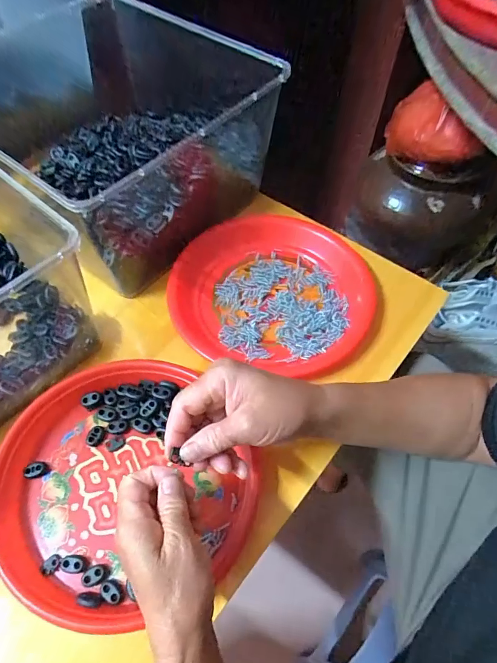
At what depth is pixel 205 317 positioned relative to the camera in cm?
45.7

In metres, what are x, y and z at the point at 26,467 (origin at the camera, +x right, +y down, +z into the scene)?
(-0.213, 0.132, 0.340)

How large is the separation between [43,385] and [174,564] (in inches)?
9.98

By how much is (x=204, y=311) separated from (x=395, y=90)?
2.551ft

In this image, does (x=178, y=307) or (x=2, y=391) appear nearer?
(x=2, y=391)

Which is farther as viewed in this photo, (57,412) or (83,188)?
(83,188)

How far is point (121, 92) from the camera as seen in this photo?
71.4 cm

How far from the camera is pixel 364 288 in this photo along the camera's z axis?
1.559ft

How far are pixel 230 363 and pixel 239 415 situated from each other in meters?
0.039

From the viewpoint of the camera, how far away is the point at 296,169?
1.169 m

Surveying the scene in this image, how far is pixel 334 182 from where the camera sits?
122.1cm

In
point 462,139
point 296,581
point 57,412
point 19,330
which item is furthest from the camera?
point 462,139

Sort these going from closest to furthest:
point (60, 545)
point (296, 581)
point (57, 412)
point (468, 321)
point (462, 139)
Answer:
point (60, 545) → point (57, 412) → point (296, 581) → point (462, 139) → point (468, 321)

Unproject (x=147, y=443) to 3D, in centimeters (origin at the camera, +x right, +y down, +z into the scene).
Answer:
(-10.2, 11.5, 36.3)

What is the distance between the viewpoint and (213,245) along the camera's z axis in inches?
20.11

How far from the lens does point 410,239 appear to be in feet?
3.418

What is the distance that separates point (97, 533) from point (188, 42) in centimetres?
60.6

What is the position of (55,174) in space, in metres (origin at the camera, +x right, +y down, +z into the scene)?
(-0.238, -0.184, 0.514)

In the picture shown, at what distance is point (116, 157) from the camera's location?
0.479 metres

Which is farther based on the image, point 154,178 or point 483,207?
point 483,207

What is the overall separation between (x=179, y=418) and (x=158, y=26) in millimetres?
538

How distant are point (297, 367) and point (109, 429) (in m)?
0.207

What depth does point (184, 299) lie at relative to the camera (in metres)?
0.457
